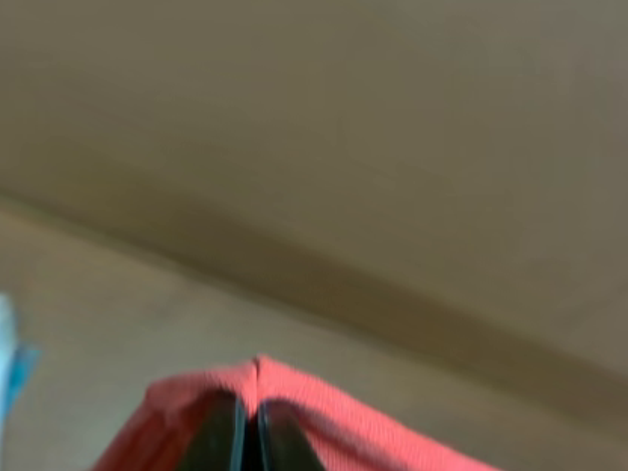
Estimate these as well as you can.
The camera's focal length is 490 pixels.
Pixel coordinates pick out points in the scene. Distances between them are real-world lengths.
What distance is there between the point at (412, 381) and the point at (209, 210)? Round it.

39 cm

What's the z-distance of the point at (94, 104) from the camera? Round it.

43 cm

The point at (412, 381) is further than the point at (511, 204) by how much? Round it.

24 cm

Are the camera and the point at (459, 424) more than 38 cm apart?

yes

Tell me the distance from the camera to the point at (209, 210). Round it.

52 cm

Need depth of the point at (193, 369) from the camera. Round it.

57 cm

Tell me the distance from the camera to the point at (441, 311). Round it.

62 cm

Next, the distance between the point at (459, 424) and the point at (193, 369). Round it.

39 cm

